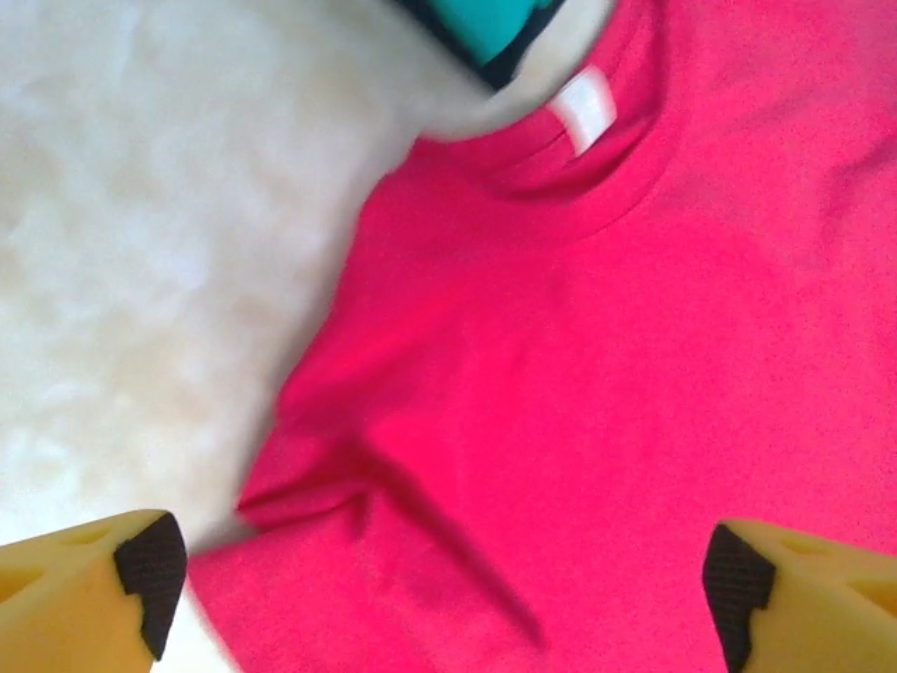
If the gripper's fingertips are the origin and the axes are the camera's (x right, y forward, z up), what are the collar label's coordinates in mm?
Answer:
[65, 160, 141]
